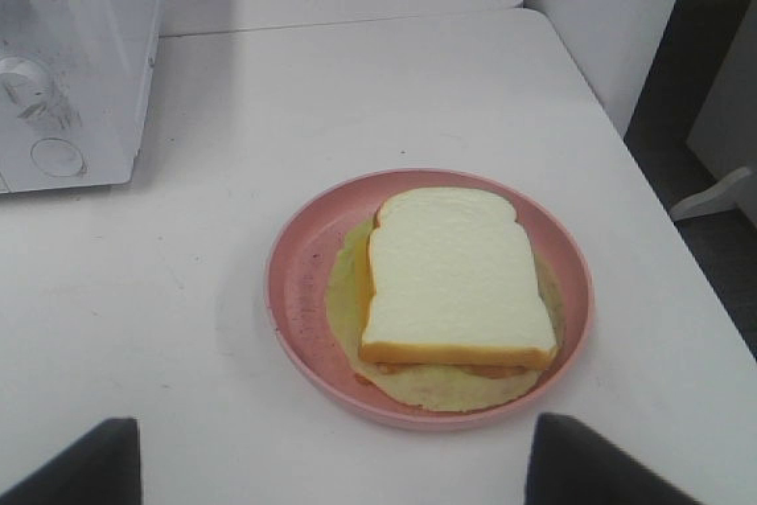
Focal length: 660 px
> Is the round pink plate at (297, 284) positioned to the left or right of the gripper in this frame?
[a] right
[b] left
[b] left
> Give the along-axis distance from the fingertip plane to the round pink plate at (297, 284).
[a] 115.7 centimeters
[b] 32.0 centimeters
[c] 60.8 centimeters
[b] 32.0 centimeters
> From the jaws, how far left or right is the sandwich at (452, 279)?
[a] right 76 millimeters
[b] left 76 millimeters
[a] right 76 millimeters
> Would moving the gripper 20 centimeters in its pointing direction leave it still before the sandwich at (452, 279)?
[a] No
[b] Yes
[b] Yes
